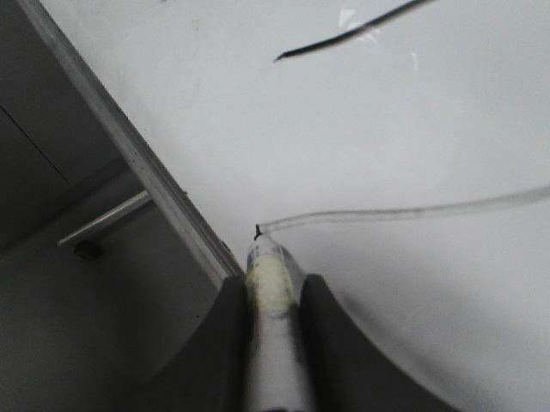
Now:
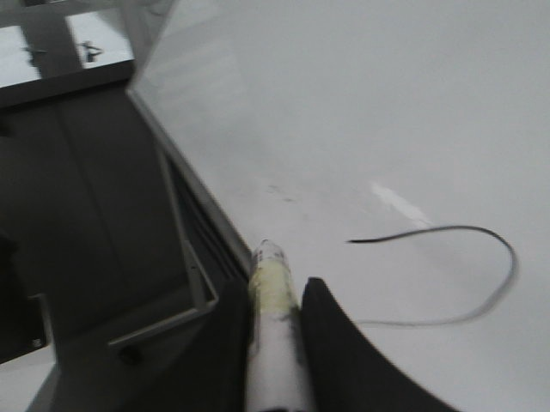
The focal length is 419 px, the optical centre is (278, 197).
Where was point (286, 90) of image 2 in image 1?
out of view
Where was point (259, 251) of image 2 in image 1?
moved
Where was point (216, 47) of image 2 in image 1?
out of view
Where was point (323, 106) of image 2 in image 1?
out of view
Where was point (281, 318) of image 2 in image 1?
moved
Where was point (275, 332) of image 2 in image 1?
moved
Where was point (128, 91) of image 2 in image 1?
out of view
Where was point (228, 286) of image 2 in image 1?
on the gripper
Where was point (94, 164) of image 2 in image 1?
out of view
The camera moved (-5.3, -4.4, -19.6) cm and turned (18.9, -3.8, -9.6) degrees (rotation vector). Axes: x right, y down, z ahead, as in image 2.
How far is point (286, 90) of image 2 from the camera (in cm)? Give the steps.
Same point in image 1: out of view, so can't triangulate
Depth ≈ 49.4 cm
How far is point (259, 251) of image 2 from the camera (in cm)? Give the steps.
Same point in image 1: it moved, so can't triangulate
Depth ≈ 13.0 cm
